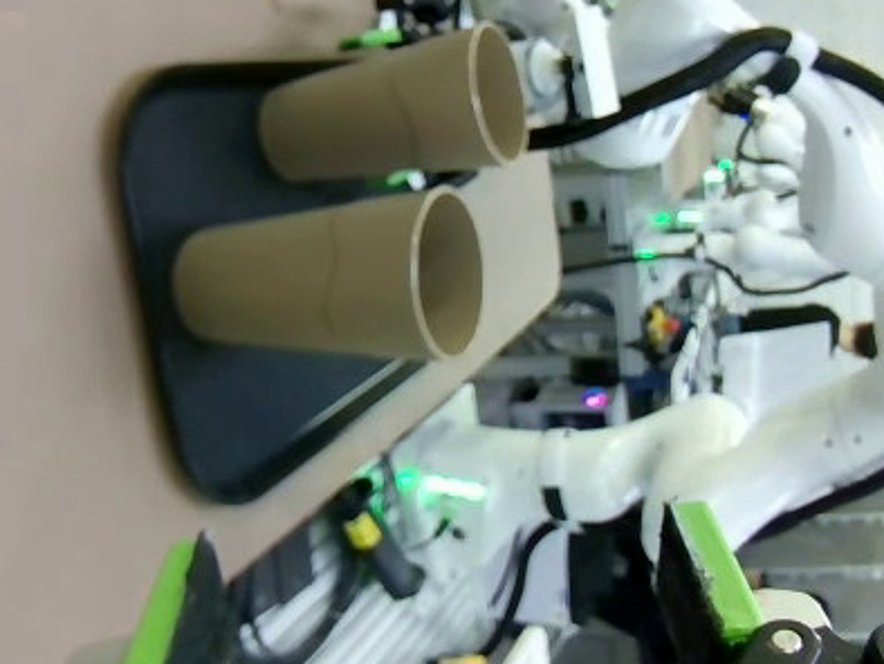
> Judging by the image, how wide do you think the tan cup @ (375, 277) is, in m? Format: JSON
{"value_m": 0.070}
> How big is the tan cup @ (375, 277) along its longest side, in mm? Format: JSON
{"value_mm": 169}
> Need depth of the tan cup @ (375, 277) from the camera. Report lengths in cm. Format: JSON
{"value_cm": 37.1}
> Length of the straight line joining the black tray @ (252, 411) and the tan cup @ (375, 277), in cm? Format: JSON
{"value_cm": 18.1}
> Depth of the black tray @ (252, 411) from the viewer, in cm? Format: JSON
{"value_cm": 50.5}
